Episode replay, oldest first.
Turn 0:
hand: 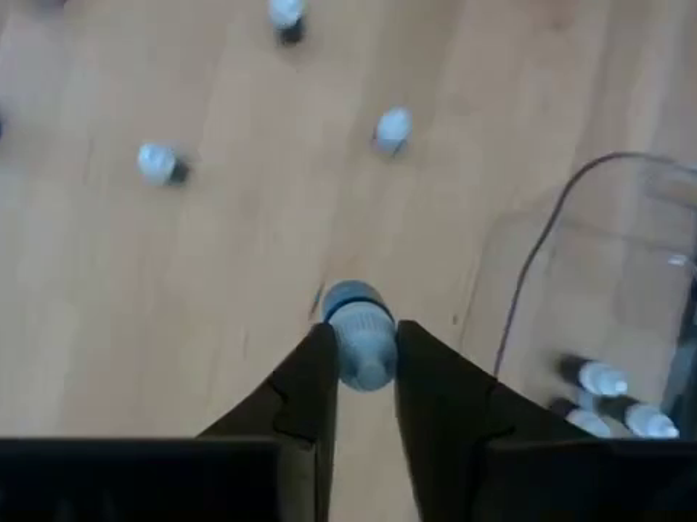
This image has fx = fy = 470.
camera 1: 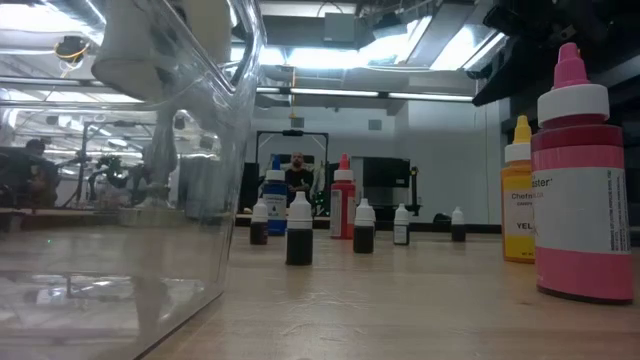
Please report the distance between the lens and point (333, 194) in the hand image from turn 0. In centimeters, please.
It's 29.9 centimetres away.
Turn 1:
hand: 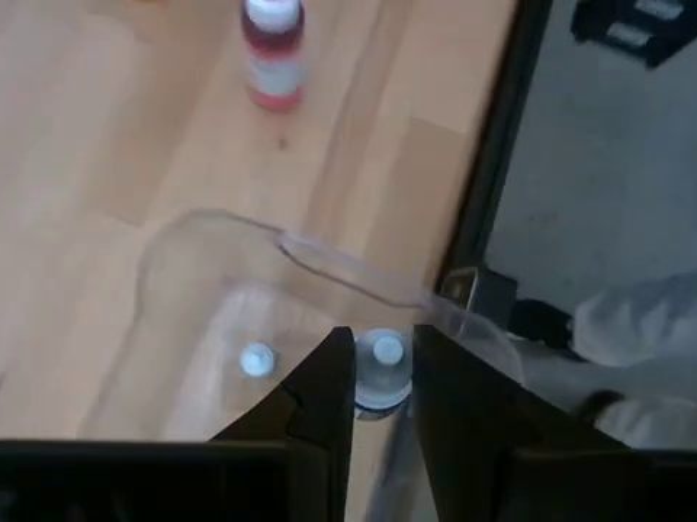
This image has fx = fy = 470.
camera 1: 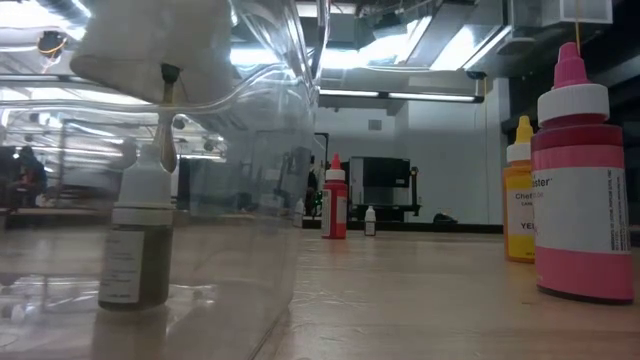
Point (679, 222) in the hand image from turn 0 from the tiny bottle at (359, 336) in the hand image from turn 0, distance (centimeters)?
I get 30.2 centimetres.
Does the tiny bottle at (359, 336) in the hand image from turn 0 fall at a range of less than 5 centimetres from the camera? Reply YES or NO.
NO
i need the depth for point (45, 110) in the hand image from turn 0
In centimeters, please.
Close to 29.0 centimetres.
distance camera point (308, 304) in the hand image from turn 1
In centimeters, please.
30.6 centimetres, roughly.
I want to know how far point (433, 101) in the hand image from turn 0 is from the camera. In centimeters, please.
I'd estimate 30.4 centimetres.
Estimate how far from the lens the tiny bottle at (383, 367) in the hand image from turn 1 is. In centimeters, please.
Estimated at 10.0 centimetres.
